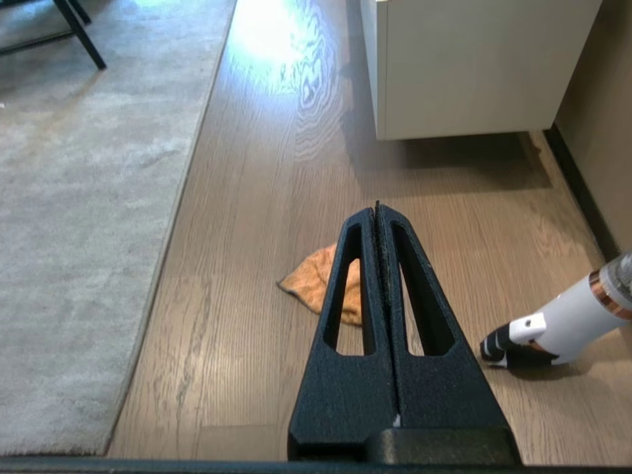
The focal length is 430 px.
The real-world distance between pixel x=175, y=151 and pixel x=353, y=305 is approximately 66.6 centimeters.
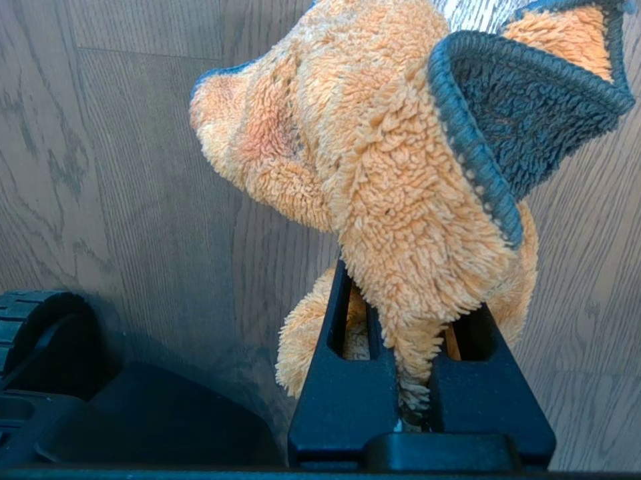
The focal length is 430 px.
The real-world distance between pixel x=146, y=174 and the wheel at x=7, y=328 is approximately 17.9 centimeters.
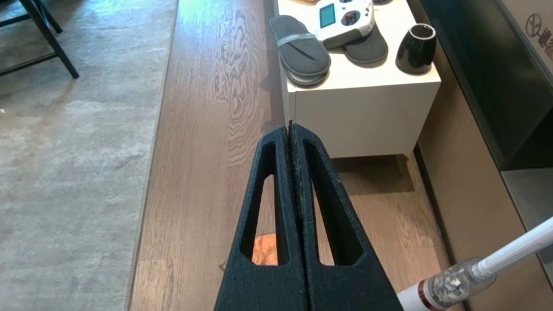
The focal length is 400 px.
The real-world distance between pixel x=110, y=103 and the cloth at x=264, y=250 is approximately 87.1 centimeters.
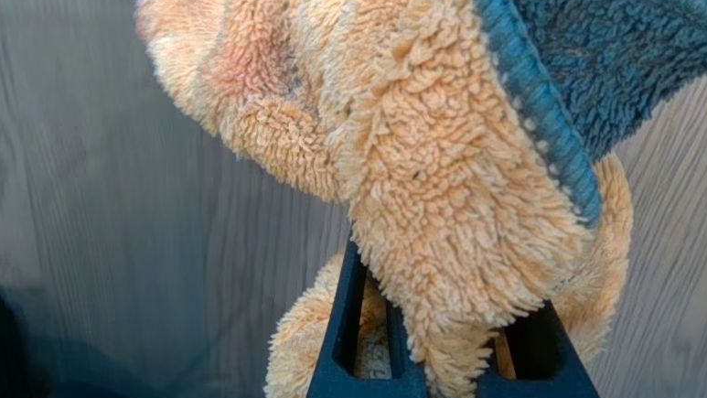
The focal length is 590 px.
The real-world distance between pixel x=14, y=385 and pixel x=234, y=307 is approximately 19.9 centimeters.
